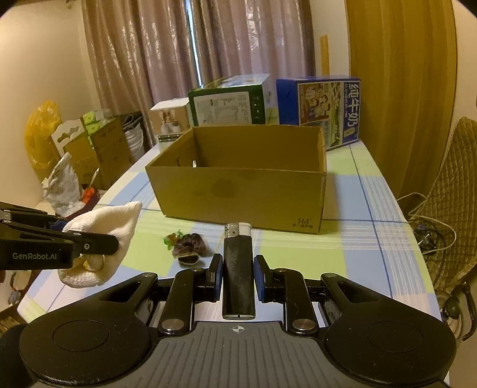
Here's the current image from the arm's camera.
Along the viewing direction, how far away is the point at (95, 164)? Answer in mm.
1136 millimeters
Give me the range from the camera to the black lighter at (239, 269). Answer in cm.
13.3 centimeters
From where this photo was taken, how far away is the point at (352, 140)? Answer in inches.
26.4 inches
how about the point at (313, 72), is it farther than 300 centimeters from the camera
no
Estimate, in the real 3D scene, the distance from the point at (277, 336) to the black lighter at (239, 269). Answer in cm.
8.0 centimeters
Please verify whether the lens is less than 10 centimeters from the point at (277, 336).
yes
